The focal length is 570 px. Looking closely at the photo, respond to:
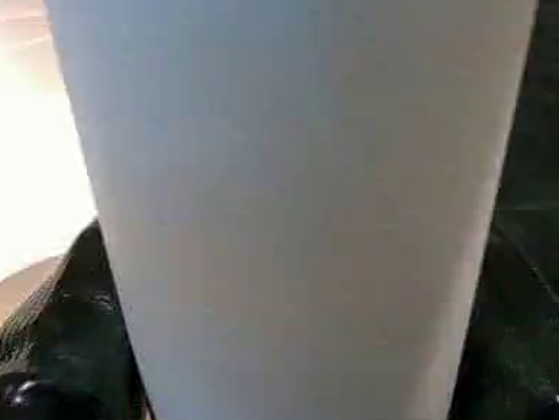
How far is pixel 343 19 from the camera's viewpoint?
41mm

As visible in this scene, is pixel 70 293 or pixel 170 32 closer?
pixel 170 32

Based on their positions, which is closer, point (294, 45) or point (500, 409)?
point (294, 45)

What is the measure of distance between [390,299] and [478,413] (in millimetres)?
25

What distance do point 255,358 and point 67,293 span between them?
0.027 metres

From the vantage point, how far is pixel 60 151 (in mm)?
246

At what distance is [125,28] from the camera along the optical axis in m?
0.043

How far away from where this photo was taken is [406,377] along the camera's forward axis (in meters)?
0.067

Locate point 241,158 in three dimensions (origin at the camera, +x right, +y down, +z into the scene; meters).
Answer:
(-0.003, -0.004, 0.048)

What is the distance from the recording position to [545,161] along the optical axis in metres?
0.238

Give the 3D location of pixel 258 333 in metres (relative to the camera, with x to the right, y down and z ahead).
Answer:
(-0.002, 0.013, 0.060)

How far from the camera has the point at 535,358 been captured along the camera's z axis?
0.067 meters

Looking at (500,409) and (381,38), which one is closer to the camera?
(381,38)

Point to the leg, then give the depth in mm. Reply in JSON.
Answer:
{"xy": [280, 105], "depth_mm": 45}

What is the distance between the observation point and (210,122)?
46 mm

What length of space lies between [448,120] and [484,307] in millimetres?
35

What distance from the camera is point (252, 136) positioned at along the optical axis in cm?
4.6
